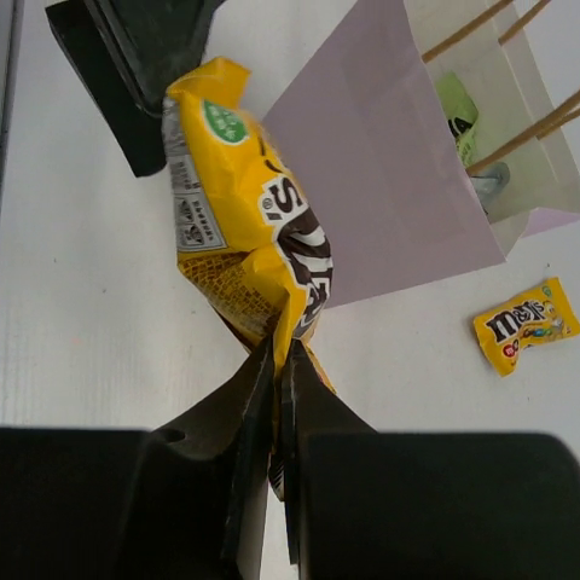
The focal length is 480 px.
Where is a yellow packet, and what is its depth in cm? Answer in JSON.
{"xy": [538, 317], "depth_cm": 47.8}
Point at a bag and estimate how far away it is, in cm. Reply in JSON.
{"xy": [358, 126], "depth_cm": 26.4}
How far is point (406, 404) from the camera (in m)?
0.43
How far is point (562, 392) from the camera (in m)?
0.51
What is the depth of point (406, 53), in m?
0.22
